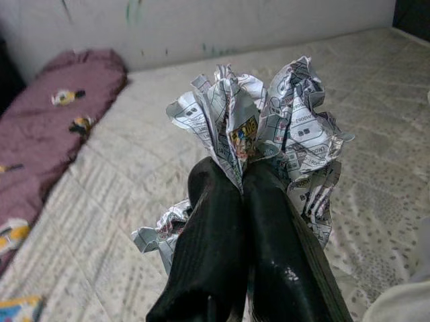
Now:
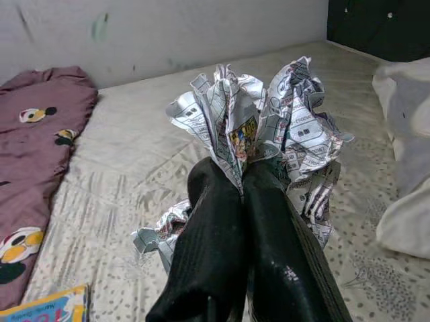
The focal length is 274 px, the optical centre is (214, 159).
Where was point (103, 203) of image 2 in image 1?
[91, 204]
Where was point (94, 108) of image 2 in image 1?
[119, 94]
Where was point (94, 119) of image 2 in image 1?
[115, 106]
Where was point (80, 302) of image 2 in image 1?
[29, 315]
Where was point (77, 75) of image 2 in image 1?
[109, 58]
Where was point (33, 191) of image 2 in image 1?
[33, 181]
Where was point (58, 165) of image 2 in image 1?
[65, 154]
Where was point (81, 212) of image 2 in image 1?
[69, 210]
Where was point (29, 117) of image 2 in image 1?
[60, 99]
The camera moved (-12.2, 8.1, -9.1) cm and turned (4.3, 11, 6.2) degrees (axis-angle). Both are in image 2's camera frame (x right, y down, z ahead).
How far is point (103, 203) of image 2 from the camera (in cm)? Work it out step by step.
Same point in image 1: (91, 204)
Lens distortion: small
Without the rotation = (91, 204) rotated by (-4.3, -11, -6.2) degrees = (26, 250)
Shift in x = 26 - 103 = -77 px
Pixels from centre = 26 - 214 = -188 px
Depth = (focal length * move right - pixels from centre * move ahead) / shift = (274 * (-12.2) - (-188) * (-9.1)) / (-77) = (-3342.8 - 1710.8) / (-77) = -5053.6 / (-77) = 65.6 cm
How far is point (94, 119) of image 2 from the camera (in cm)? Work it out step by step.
Same point in image 1: (115, 106)
Lens distortion: small
Without the rotation = (115, 106) rotated by (-4.3, -11, -6.2) degrees = (47, 138)
Shift in x = 47 - 94 = -47 px
Pixels from centre = 47 - 214 = -167 px
Depth = (focal length * move right - pixels from centre * move ahead) / shift = (274 * (-12.2) - (-167) * (-9.1)) / (-47) = (-3342.8 - 1519.7) / (-47) = -4862.5 / (-47) = 103.5 cm
